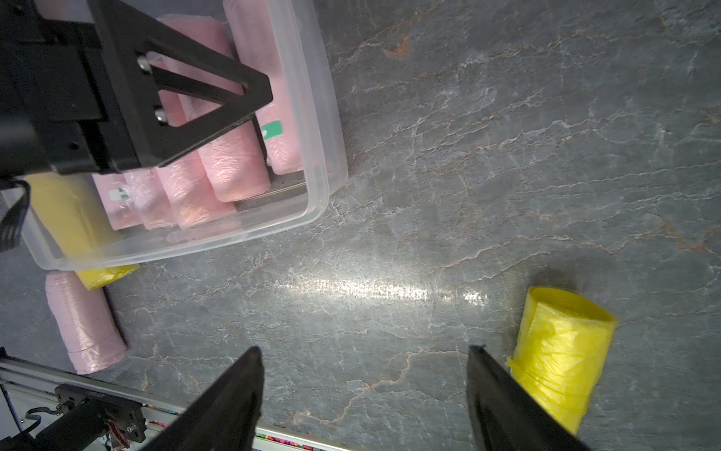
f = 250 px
Q: Do you think pixel (504, 149) or pixel (163, 121) is closer to the camera? Answer in a sentence.
A: Pretty sure it's pixel (163, 121).
Q: i need the depth for the green label at (272, 130)
Roughly is fine. Answer in a sentence.
A: I'd estimate 188 mm.
Q: Tell me the distance between the green label at (272, 130) and the yellow roll at (557, 351). Roughly is fine. Tell me briefly.
A: Roughly 252 mm.
Q: So how far away from us is the yellow roll at (557, 351) in this picture? Roughly is fine. Answer in a sentence.
A: I'd say 176 mm.
Q: Need to know the nearer one: pixel (90, 415) or pixel (349, 198). Answer in a sentence.
A: Pixel (349, 198) is nearer.
Q: i need the depth for pixel (429, 131)
Roughly is fine. Answer in a sentence.
A: The depth is 210 mm.
Q: Camera distance of pixel (610, 163)? Roughly is fine. Tell me briefly.
A: Looks like 185 mm.
Q: Please report the distance between the lens and pixel (536, 188). Roughly is fine. Tell me briefly.
A: 200 mm from the camera.
